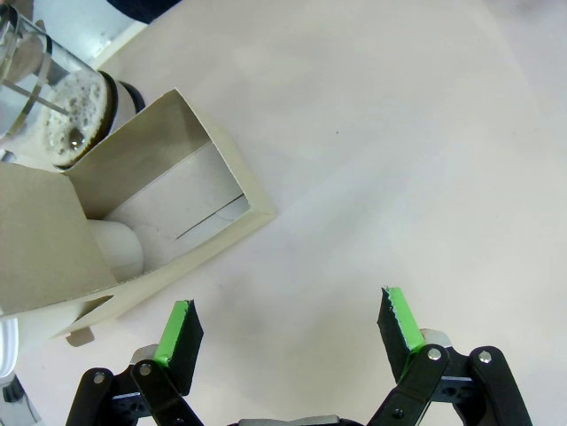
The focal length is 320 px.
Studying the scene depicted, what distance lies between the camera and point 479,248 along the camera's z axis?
0.223m

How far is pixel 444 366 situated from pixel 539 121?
0.901 ft

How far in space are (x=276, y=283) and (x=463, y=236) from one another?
0.499 ft

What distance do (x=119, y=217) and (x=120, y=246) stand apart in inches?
1.95

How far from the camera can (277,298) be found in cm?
24.0

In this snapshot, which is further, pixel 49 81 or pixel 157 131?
pixel 157 131

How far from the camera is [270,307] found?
0.240m

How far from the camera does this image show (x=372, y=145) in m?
0.241

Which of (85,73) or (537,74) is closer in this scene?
(85,73)

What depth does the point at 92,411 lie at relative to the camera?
70 mm

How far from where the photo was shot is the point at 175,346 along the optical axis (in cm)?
10.4

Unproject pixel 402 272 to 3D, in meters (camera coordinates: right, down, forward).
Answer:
(0.090, 0.042, 0.230)

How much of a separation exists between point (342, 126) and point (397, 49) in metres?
0.093

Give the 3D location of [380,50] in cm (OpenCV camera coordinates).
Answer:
(8.5, -14.6, 24.6)

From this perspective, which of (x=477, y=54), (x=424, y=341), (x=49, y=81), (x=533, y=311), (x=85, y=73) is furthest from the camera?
(x=477, y=54)

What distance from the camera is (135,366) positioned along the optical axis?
0.090 metres

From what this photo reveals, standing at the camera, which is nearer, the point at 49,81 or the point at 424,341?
the point at 424,341

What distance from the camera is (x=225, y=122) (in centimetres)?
25.7

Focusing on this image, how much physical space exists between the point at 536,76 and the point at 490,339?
0.255 meters

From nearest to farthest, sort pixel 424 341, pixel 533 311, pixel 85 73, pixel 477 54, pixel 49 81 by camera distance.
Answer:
pixel 424 341, pixel 49 81, pixel 85 73, pixel 533 311, pixel 477 54

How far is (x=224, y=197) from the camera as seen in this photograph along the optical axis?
251 mm

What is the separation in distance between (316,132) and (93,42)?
1623 millimetres

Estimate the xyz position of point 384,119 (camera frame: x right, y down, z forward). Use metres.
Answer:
(0.081, -0.079, 0.241)
